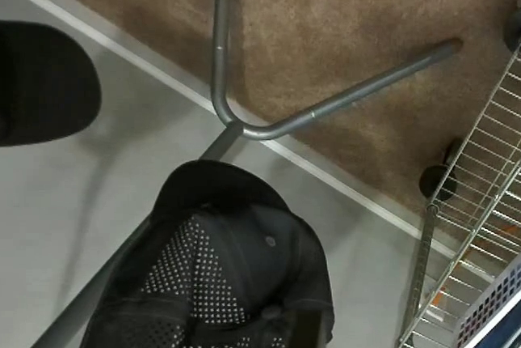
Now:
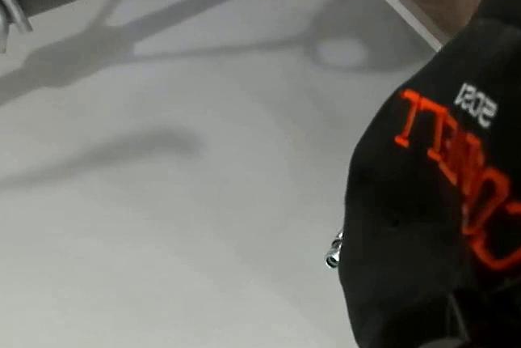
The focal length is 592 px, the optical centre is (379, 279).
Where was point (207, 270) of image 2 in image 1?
out of view
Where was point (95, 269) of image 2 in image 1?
out of view
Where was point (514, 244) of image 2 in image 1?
moved
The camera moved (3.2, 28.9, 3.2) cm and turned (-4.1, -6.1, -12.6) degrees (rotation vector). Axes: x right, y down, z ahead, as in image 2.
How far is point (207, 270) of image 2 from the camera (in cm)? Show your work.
Same point in image 1: out of view, so can't triangulate
Depth by eye ~ 75.5 cm
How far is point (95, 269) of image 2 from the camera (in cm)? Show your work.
Same point in image 1: out of view, so can't triangulate
Depth by eye ~ 66.9 cm
